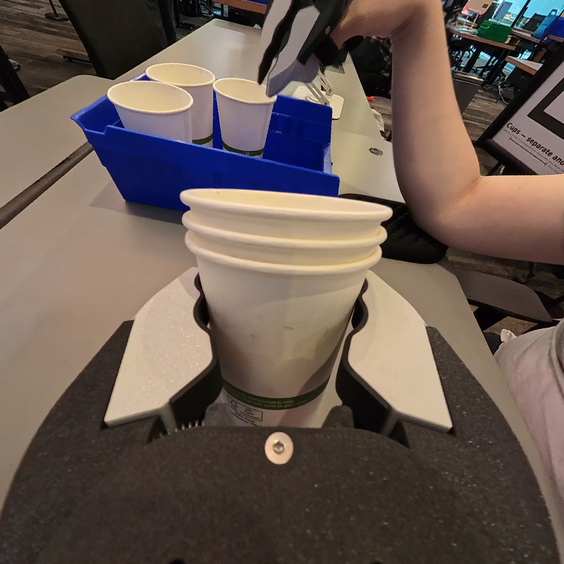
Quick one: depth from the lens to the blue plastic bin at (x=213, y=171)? 10.5 in
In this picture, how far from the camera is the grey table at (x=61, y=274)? 9.7 in
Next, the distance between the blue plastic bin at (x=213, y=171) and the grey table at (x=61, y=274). 7.6 in
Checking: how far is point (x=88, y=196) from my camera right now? 12.5 in
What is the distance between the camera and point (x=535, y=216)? 10.8 in
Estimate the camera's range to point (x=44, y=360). 7.8 in
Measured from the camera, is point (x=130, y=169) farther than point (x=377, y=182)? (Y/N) N
